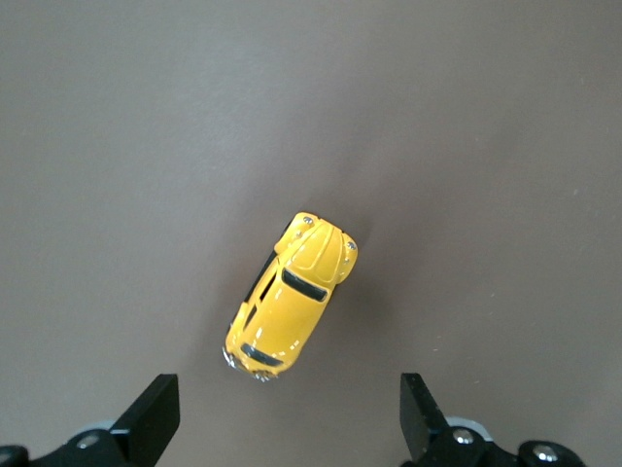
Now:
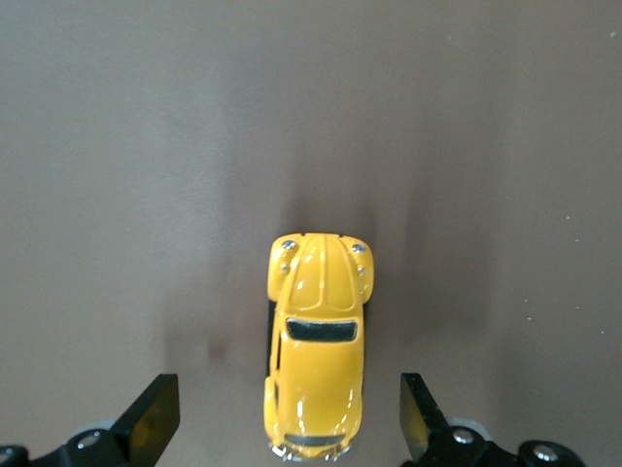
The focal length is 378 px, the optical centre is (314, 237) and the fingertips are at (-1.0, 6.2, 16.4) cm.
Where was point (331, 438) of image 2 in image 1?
[270, 359]
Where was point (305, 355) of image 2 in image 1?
[286, 296]
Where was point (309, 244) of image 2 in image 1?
[321, 227]
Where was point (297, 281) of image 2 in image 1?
[303, 247]
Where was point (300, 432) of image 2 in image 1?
[252, 345]
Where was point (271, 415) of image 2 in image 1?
[236, 329]
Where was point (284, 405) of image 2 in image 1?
[252, 324]
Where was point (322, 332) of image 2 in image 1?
[303, 287]
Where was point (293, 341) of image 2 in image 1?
[282, 284]
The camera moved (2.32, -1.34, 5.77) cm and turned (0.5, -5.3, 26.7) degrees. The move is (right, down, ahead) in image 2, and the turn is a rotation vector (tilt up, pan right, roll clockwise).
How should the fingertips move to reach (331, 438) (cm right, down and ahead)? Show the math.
Same point in image 1: (270, 359)
Lens distortion: small
With the camera's turn undone = (270, 359) rotated by (-0.5, 5.3, -26.7) degrees = (364, 361)
Disparity in y = 361 - 438 = -77 px
Pixels from centre = 361 - 237 = 124 px
Depth = (focal length * move down - pixels from centre * move ahead) / disparity = (378 * (-1.34) - 124 * 5.77) / (-77) = (-506.52 - 715.48) / (-77) = -1222 / (-77) = 15.9 cm
Right of the camera = (x - centre x) * depth / focal length = (331 - 314) * 15.9 / 378 = 0.7 cm
Down from the camera = (y - centre y) * depth / focal length = (438 - 237) * 15.9 / 378 = 8.5 cm
From the fingertips = (right, down, depth) - fingertips = (0.7, 8.5, 15.9) - (-1.0, 6.2, 16.4) = (1.7, 2.3, -0.5) cm
Is that point where the fingertips would close? no
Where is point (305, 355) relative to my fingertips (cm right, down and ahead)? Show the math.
Same point in image 1: (286, 296)
Lens distortion: small
With the camera's turn undone = (286, 296) rotated by (-0.5, 5.3, -26.7) degrees = (350, 298)
Disparity in y = 298 - 355 = -57 px
Pixels from centre = 298 - 237 = 61 px
Depth = (focal length * move down - pixels from centre * move ahead) / disparity = (378 * (-1.34) - 61 * 5.77) / (-57) = (-506.52 - 351.97) / (-57) = -858.49 / (-57) = 15.1 cm
Right of the camera = (x - centre x) * depth / focal length = (305 - 314) * 15.1 / 378 = -0.4 cm
Down from the camera = (y - centre y) * depth / focal length = (355 - 237) * 15.1 / 378 = 4.7 cm
From the fingertips = (right, down, depth) - fingertips = (-0.4, 4.7, 15.1) - (-1.0, 6.2, 16.4) = (0.6, -1.5, -1.3) cm
Is that point where the fingertips would close? maybe
